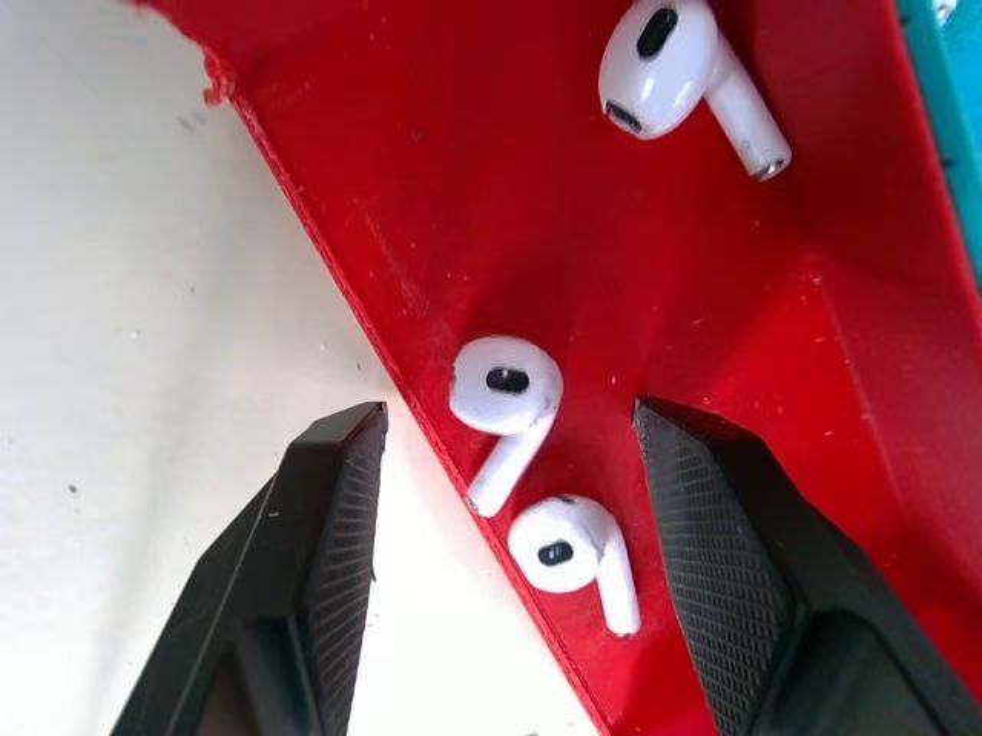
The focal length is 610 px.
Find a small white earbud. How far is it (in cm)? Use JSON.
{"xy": [568, 545], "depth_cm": 11.0}
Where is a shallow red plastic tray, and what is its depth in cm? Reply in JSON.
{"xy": [465, 190], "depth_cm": 10.3}
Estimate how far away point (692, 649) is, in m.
0.08
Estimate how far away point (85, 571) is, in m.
0.13
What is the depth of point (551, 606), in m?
0.12
